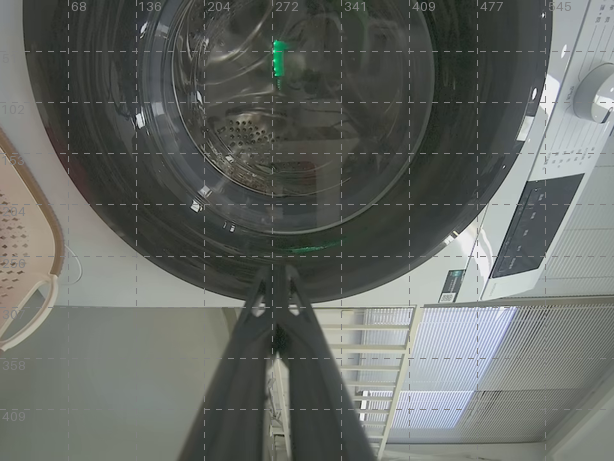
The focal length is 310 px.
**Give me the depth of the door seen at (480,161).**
12.9 in

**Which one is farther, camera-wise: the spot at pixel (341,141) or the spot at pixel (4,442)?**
The spot at pixel (4,442)

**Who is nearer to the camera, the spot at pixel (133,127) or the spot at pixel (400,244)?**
The spot at pixel (133,127)

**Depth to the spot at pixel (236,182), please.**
15.4 in

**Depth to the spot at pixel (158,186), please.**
13.4 in

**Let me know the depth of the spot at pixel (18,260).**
14.6 in

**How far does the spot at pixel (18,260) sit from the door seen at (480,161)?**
22.3 in

